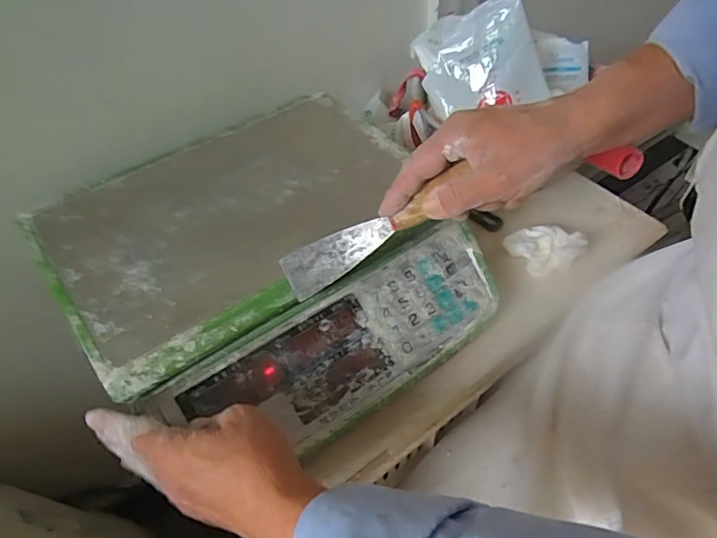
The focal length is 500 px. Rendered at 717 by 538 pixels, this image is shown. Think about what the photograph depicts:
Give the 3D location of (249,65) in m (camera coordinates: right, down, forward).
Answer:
(-0.121, -0.227, 0.590)

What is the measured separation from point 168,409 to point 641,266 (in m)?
0.421

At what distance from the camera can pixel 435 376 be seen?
0.454m

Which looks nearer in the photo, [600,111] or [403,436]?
[600,111]

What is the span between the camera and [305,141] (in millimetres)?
525

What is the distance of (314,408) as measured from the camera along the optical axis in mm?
392

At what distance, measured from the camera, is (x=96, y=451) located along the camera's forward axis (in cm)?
73.3

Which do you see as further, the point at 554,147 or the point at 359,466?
the point at 359,466

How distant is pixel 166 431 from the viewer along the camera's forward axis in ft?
1.001

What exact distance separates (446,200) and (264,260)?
0.523 feet

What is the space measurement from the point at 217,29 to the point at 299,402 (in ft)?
1.268

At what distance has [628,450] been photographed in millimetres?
340

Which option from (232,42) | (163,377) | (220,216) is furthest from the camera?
(232,42)

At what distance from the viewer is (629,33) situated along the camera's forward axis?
105.1 centimetres

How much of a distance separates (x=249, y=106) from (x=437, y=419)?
42.4cm

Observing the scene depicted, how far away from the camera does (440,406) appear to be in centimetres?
43.7

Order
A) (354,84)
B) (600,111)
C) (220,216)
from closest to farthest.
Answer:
1. (600,111)
2. (220,216)
3. (354,84)

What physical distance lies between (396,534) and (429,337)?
23.1 cm

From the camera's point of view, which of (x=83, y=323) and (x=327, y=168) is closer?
(x=83, y=323)

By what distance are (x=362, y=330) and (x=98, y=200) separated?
266mm

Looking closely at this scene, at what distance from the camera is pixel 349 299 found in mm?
422

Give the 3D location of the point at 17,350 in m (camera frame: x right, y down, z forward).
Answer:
(-0.396, 0.096, 0.602)

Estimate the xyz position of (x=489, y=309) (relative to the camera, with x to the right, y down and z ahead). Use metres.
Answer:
(0.120, 0.038, 0.456)
